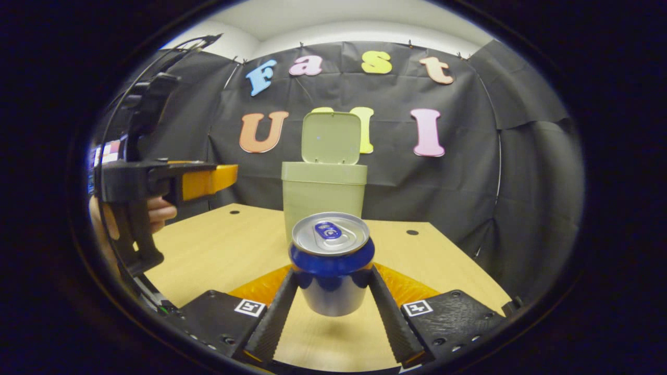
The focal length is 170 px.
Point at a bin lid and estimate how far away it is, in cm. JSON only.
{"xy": [332, 128], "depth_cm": 50.7}
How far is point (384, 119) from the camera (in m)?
0.780
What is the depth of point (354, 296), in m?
0.108
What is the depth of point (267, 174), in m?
0.889
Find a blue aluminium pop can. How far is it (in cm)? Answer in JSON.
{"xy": [332, 250], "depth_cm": 9.5}
